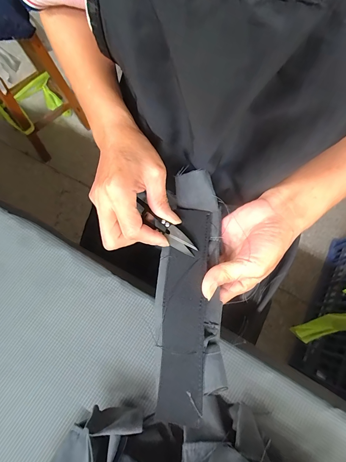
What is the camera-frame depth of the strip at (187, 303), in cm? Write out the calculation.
Edge pixels: (192, 171), (190, 426)
Physical size across the view ≈ 23.0 cm
Size in pixels = √((192 − 190)² + (426 − 171)²) = 255 px
Focal length ≈ 260 px
Distance = focal length × physical size / size in pixels = 260 × 23.0 / 255 = 23.5 cm
